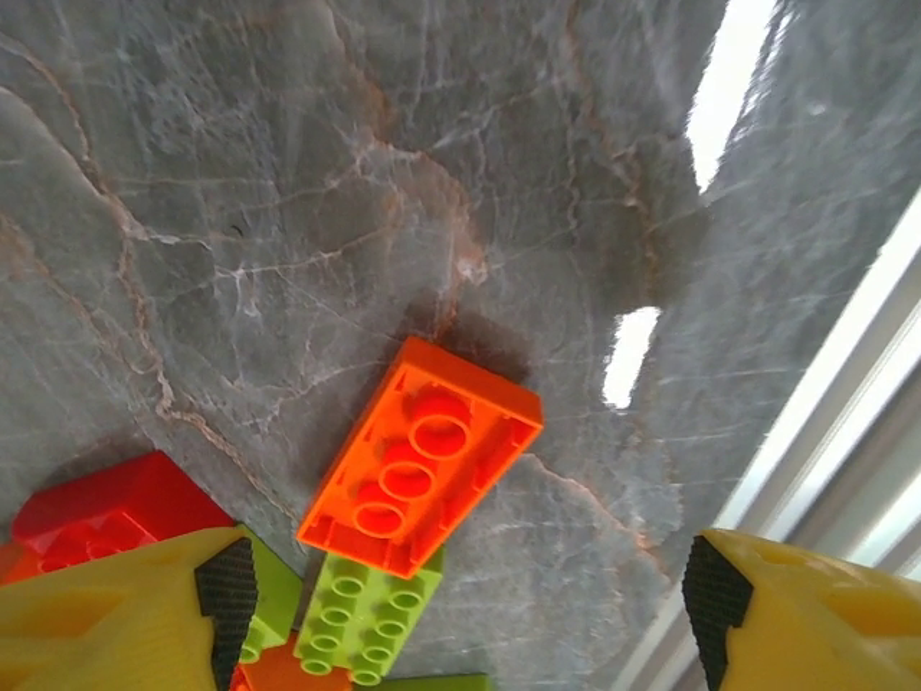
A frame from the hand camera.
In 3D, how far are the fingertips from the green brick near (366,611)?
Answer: About 3.4 in straight-line.
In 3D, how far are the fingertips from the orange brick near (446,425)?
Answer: About 1.3 in straight-line.
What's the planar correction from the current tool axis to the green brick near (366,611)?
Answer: Shift 1.2 in left and 2.7 in down.
